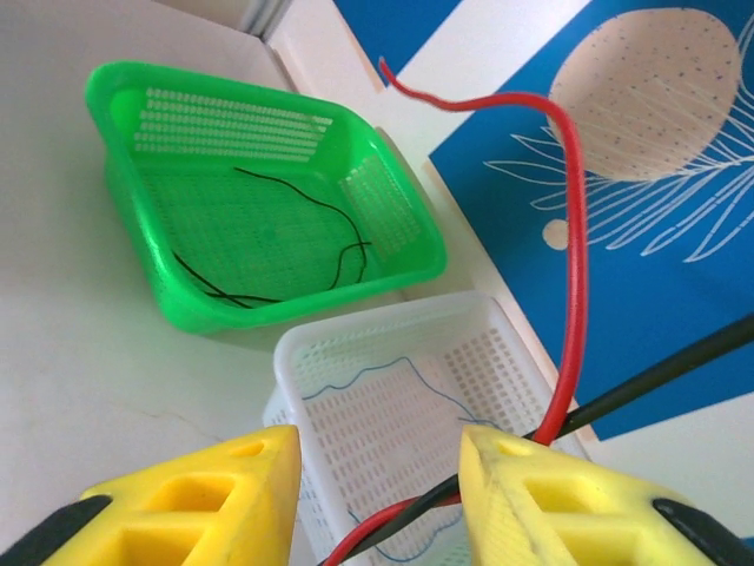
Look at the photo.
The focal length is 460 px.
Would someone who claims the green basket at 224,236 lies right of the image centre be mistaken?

Yes

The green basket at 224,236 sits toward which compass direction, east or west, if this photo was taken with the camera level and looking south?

East

